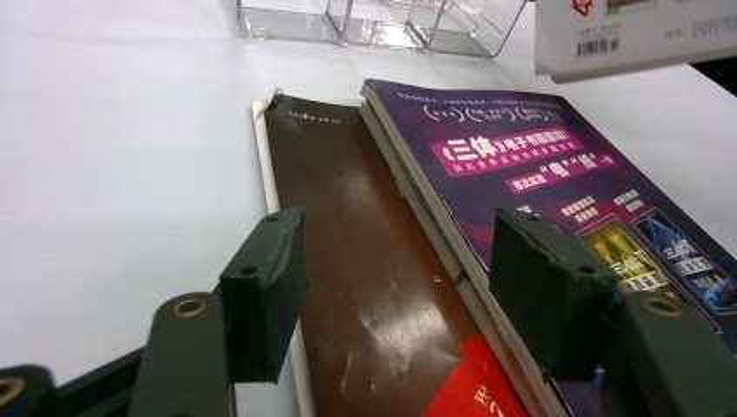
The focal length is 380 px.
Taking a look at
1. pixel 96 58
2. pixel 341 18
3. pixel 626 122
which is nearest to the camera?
pixel 96 58

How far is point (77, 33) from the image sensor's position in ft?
0.741

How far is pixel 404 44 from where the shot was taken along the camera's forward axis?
32.9 cm

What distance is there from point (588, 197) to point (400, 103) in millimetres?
122

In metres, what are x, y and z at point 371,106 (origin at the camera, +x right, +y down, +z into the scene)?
(0.002, -0.062, 0.228)

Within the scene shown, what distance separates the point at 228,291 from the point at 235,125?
0.160 m

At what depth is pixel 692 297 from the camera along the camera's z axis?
180 millimetres

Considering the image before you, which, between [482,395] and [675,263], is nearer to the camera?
[482,395]

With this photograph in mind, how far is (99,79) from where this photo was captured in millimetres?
205

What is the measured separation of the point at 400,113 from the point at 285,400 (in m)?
0.156

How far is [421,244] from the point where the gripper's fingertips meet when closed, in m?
0.070

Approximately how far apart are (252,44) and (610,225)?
0.259 m

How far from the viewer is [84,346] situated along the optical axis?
121mm

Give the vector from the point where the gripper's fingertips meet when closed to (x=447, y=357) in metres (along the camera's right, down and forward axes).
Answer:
(0.022, 0.050, 0.032)

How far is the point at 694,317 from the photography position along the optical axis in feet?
0.202

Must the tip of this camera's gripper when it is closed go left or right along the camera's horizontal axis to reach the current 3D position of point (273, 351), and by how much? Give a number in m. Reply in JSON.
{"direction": "left", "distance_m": 0.028}

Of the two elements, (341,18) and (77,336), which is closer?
(77,336)

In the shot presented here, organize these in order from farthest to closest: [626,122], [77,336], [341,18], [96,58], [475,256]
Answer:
[626,122] → [341,18] → [96,58] → [475,256] → [77,336]

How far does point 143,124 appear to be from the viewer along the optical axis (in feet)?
0.628

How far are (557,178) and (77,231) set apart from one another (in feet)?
0.780

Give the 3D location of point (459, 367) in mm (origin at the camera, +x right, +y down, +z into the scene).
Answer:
(35, 61, 144)

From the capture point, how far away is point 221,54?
9.92 inches

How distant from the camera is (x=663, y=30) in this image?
25.8 centimetres

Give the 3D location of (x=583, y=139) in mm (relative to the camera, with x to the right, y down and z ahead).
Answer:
(151, -49, 262)

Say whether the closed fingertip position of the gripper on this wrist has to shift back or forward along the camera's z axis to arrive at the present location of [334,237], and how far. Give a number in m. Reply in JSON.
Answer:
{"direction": "forward", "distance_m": 0.056}

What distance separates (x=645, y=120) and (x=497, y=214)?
36.6cm

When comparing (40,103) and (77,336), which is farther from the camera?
(40,103)
